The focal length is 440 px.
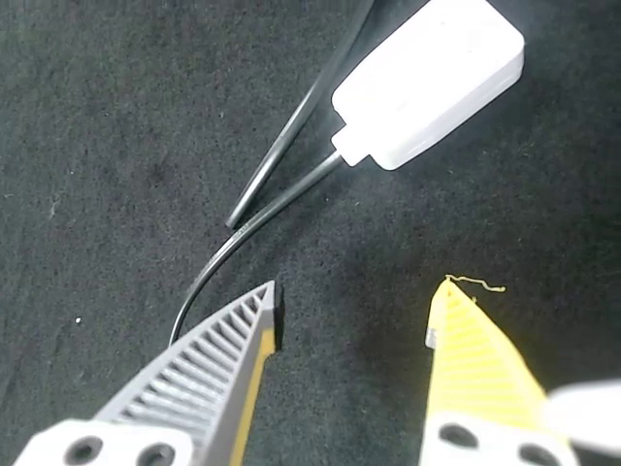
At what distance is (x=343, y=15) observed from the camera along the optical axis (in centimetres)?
15.6

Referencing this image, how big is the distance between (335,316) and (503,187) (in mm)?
65

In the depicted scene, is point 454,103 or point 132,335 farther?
point 132,335

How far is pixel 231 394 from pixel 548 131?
112 millimetres

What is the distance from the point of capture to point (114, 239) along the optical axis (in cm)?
18.3

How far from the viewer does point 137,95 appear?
189 millimetres

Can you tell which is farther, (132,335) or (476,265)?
(132,335)

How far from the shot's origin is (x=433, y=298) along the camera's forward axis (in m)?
0.127

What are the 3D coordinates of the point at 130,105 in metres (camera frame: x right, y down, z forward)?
(-0.077, -0.055, 0.190)

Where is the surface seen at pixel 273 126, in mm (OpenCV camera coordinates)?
(-13, -39, 161)

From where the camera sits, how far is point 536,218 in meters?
0.125

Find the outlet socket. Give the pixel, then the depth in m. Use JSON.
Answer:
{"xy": [426, 82], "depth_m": 0.122}

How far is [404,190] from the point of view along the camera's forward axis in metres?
0.140

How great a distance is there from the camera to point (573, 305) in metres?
0.119

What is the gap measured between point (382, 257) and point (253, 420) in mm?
70

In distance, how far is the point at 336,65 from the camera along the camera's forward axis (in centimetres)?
15.3

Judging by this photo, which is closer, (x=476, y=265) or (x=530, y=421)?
(x=530, y=421)

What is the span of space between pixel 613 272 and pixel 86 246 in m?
0.190
